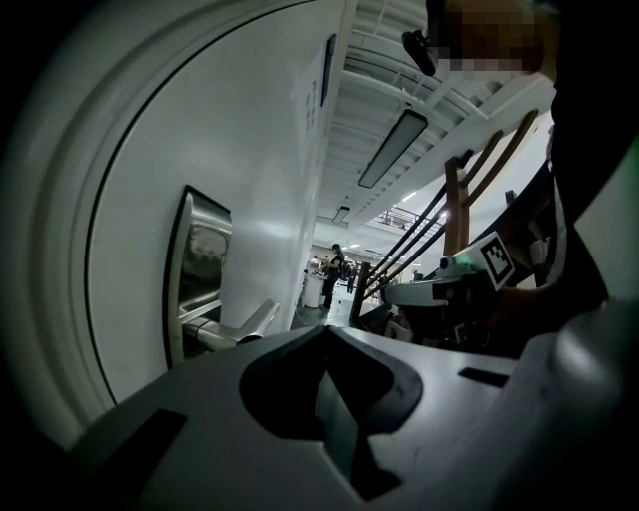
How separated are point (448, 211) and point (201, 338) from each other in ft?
5.414

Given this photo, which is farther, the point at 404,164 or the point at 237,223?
the point at 404,164

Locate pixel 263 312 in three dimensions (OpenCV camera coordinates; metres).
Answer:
(-0.079, 0.081, 0.187)

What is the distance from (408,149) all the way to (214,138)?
2.059 metres

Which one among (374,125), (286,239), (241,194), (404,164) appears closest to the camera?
(241,194)

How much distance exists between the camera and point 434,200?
1.373 metres

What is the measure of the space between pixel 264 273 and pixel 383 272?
227.0 centimetres

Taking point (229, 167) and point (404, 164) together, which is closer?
point (229, 167)

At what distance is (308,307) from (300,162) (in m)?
3.163

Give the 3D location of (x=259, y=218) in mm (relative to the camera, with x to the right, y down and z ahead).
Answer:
(-112, -62, 253)

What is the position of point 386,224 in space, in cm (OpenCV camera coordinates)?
(208.0, -93.2, 463.5)

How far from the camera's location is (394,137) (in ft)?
3.369

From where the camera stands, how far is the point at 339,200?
133.39 inches

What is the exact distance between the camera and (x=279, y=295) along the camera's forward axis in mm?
633

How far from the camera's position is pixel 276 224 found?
1.221 ft

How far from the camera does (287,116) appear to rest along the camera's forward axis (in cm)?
22.6

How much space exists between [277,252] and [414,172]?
2124 mm

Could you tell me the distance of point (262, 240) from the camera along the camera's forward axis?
29.7 centimetres

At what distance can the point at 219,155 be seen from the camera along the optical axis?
111 millimetres

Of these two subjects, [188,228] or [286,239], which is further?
[286,239]

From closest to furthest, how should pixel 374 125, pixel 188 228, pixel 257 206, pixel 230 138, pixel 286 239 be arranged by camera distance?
1. pixel 188 228
2. pixel 230 138
3. pixel 257 206
4. pixel 286 239
5. pixel 374 125

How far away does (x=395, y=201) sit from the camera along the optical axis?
7.700ft

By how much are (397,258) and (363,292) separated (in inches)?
46.37
